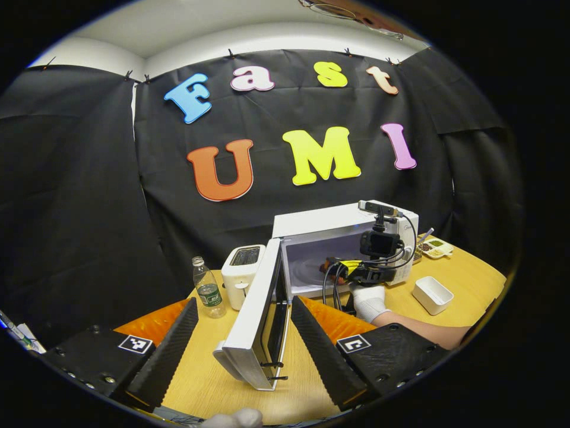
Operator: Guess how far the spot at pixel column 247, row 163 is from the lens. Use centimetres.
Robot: 78.9 centimetres from the camera.
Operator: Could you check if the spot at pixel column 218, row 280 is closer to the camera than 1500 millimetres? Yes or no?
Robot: yes
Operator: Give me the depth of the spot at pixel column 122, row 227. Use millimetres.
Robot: The depth is 546 millimetres.
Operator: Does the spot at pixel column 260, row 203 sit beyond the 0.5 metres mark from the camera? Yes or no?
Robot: yes
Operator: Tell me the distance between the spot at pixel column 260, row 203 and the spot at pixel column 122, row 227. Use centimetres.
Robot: That's roughly 60.8 centimetres.
